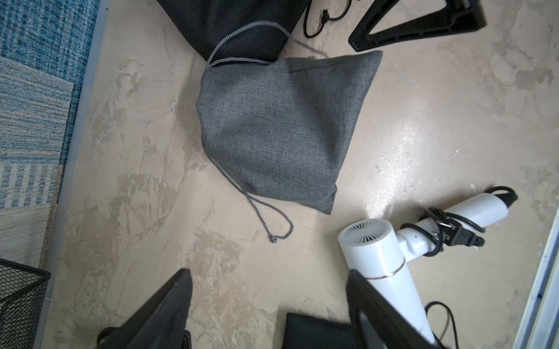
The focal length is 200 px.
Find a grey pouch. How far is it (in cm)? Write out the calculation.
Pixel: (278, 112)
Edge pixels: (198, 97), (350, 139)
Span in the image = √((350 − 198)² + (139 − 97)²) = 158 px
Real span ≈ 17.7 cm
Depth = focal length × real span ÷ span in the image = 200 × 17.7 ÷ 158 = 22.4 cm
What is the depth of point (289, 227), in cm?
29.6
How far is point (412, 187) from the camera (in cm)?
28.0
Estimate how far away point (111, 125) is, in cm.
31.6
